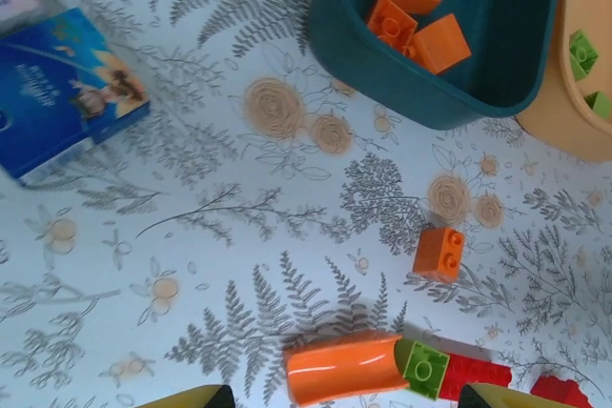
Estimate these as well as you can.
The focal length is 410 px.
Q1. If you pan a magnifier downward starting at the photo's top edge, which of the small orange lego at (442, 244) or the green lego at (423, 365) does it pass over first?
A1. The small orange lego

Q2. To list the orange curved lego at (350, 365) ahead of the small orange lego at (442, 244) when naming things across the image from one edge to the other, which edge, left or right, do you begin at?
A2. Left

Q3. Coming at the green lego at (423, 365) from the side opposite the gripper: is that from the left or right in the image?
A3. Right

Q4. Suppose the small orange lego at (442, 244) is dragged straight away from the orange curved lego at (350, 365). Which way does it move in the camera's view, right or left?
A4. Right

